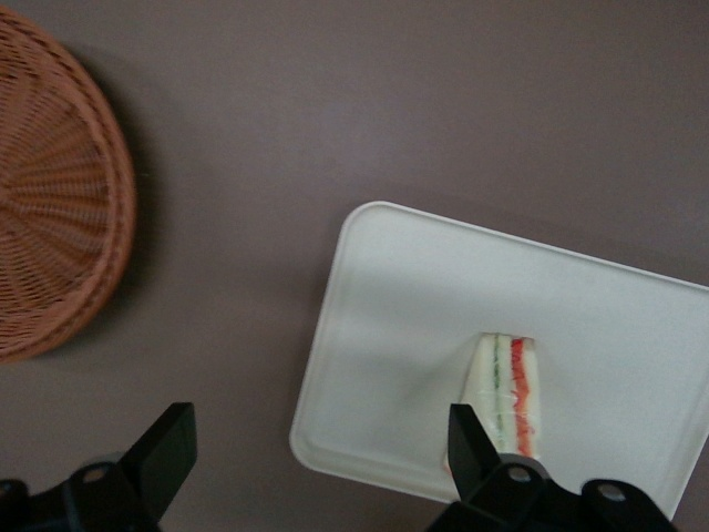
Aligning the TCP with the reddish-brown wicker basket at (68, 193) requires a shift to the left.
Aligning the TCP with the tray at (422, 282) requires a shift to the right.
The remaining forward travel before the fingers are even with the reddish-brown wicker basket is 23 centimeters.
